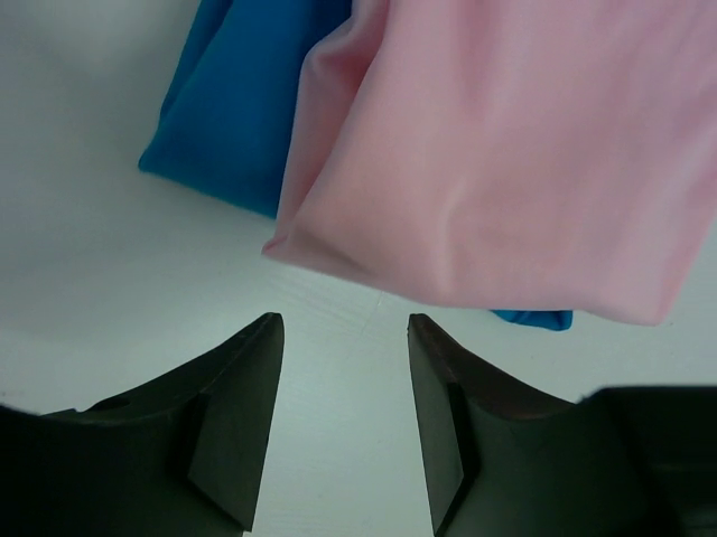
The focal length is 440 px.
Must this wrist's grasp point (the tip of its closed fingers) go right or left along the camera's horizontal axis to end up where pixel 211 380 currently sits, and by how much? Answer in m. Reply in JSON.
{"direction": "left", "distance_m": 0.024}

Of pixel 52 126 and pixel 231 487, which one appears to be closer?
pixel 231 487

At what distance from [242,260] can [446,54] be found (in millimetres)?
114

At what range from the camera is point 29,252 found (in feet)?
0.521

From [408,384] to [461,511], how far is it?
0.589 feet

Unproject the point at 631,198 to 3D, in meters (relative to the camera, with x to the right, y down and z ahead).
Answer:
(0.123, -0.035, 0.197)

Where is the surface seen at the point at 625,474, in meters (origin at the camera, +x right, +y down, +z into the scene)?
(0.020, 0.015, 0.032)

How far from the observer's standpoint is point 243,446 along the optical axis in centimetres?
10.1

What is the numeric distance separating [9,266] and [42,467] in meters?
0.152

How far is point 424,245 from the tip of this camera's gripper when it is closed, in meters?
0.039

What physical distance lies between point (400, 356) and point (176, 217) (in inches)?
5.41

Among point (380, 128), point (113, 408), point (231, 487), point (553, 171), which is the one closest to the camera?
point (113, 408)

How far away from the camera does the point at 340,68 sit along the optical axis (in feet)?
0.441

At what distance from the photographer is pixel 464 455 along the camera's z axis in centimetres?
6.7

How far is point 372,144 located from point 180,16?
0.280ft

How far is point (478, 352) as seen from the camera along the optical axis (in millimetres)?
268

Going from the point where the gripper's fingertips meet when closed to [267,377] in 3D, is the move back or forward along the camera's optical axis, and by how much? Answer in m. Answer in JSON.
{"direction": "back", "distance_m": 0.025}

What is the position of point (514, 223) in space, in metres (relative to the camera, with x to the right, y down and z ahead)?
(0.061, -0.021, 0.174)

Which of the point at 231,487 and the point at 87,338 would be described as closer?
the point at 231,487

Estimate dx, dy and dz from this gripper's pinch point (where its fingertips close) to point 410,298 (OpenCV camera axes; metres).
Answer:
(0.025, -0.007, 0.018)

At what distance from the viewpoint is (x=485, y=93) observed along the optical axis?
0.485 feet

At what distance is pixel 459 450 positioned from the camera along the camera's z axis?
7.0 centimetres

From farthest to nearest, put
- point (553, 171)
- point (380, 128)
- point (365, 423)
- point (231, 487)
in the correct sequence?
1. point (365, 423)
2. point (553, 171)
3. point (380, 128)
4. point (231, 487)

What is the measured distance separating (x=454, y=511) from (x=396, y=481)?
0.729 ft

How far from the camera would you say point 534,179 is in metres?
0.174

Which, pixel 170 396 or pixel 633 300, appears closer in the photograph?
pixel 170 396

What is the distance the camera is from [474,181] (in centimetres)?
16.1
